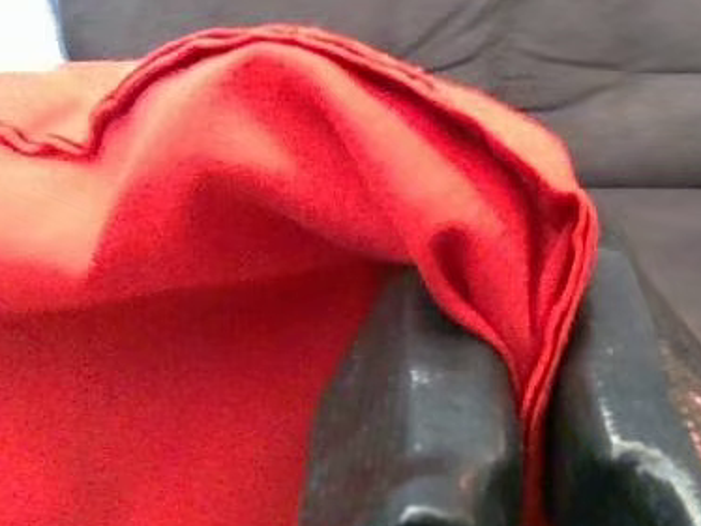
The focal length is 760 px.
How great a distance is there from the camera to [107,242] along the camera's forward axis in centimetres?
7.5

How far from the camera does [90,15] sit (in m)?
1.025

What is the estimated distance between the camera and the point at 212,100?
68 millimetres

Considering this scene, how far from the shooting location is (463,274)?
6.2 centimetres

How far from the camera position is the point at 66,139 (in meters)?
0.084

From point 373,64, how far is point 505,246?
2.0cm

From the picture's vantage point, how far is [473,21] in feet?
2.853

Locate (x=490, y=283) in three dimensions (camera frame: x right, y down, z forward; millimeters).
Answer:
(12, 2, 62)

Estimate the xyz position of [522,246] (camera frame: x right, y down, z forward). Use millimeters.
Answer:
(14, -1, 63)

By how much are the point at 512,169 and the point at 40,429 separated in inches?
3.02

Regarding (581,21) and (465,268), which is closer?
(465,268)

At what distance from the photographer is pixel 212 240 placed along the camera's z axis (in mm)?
75

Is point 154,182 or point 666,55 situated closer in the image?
point 154,182

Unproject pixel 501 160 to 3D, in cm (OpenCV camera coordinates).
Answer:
(1.3, -0.9, 6.4)

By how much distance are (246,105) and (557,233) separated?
3.0cm

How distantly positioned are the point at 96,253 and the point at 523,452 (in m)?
0.045

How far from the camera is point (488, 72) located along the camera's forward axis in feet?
2.885

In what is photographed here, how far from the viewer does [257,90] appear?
68 millimetres

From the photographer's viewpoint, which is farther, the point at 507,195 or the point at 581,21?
the point at 581,21
